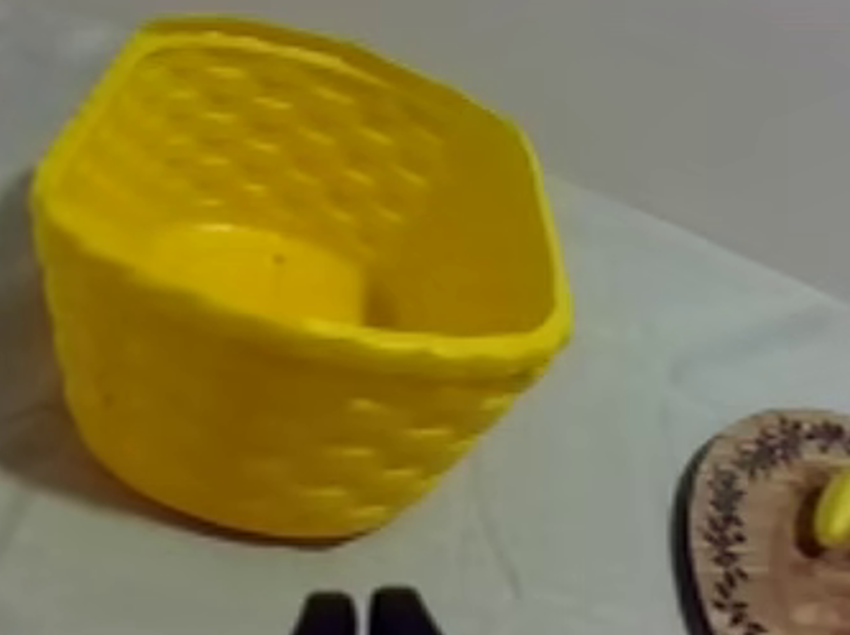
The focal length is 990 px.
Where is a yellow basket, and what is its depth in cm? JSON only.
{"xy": [299, 253], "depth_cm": 50.5}
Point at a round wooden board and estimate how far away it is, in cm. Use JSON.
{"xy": [795, 603], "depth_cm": 41.0}
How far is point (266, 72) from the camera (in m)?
0.461
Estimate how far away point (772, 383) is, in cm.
56.1
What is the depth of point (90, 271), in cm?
29.3
